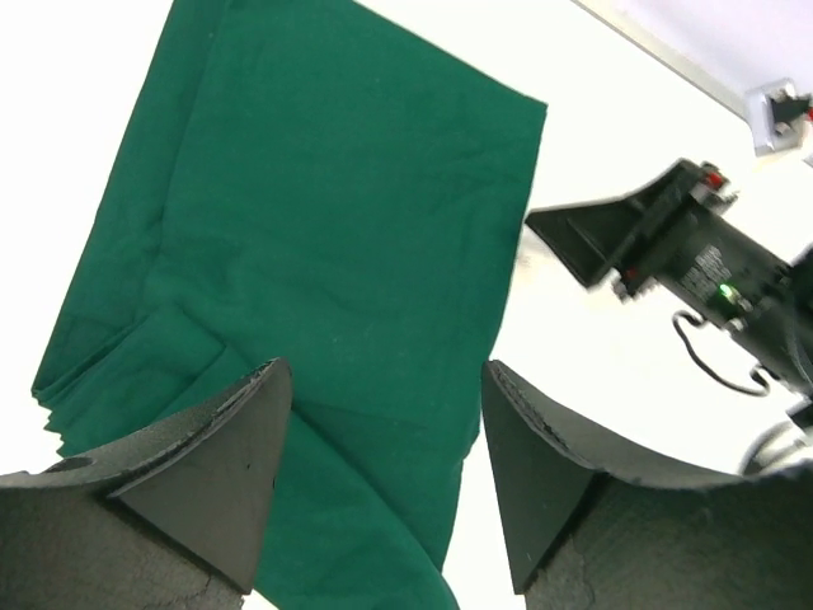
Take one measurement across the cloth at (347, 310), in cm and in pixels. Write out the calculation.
Actual span ≈ 32.2 cm
Opposite edges: (79, 262), (495, 337)
Apparent span = √((495 − 79)² + (337 − 262)²) = 423 px
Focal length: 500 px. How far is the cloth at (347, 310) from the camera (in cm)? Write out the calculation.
Distance = focal length × actual span / apparent span = 500 × 32.2 / 423 = 38.1 cm
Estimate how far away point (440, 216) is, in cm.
42.6
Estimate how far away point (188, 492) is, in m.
0.080
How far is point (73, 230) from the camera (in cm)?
32.4
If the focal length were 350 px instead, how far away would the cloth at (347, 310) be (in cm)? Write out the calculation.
Distance = focal length × actual span / apparent span = 350 × 32.2 / 423 = 26.6 cm
